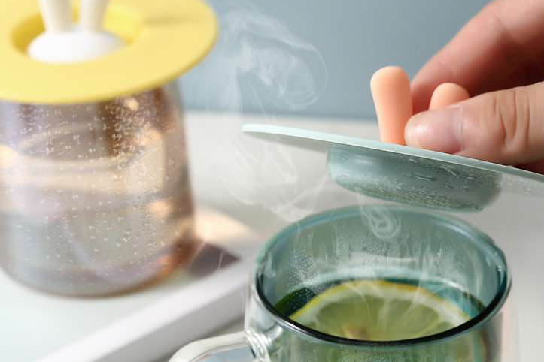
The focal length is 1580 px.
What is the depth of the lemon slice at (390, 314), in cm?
52.1
